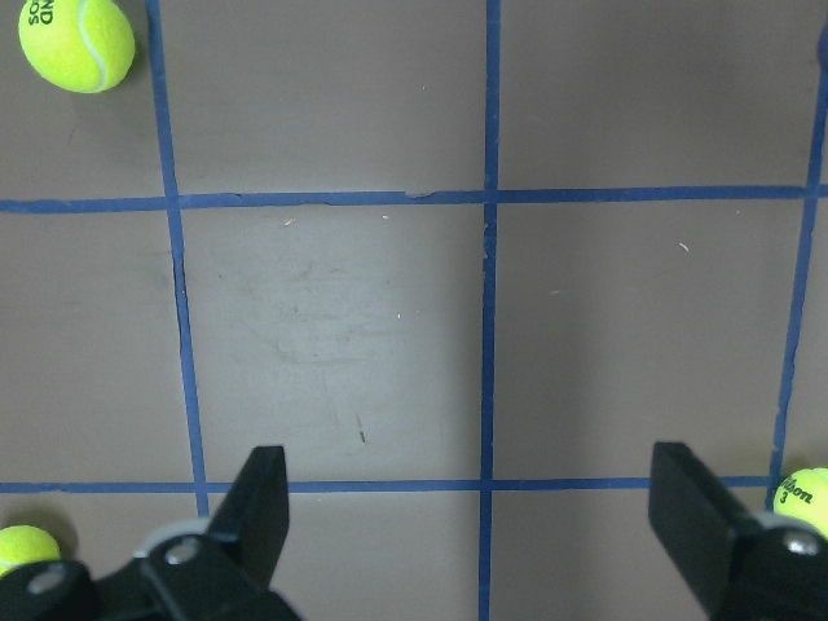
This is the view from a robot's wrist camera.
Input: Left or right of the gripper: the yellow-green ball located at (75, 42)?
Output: left
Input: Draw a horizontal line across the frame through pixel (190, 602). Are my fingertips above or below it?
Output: above
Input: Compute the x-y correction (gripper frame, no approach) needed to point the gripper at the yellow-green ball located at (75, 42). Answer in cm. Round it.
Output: left by 24 centimeters, up by 16 centimeters
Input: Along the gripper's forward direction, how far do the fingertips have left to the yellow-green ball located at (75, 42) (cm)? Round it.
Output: 25 centimeters
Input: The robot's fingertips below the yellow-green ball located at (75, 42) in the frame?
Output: yes
